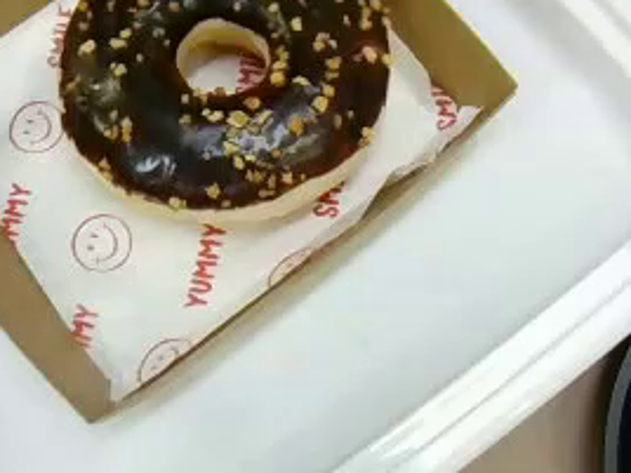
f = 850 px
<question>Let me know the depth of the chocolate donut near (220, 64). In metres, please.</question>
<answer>0.248 m</answer>
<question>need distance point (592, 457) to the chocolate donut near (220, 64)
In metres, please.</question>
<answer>0.155 m</answer>
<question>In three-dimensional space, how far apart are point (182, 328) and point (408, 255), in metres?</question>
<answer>0.067 m</answer>
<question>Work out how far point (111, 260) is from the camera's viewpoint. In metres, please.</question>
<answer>0.242 m</answer>
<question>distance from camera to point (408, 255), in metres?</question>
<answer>0.243 m</answer>
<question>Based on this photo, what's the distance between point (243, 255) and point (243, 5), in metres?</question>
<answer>0.071 m</answer>
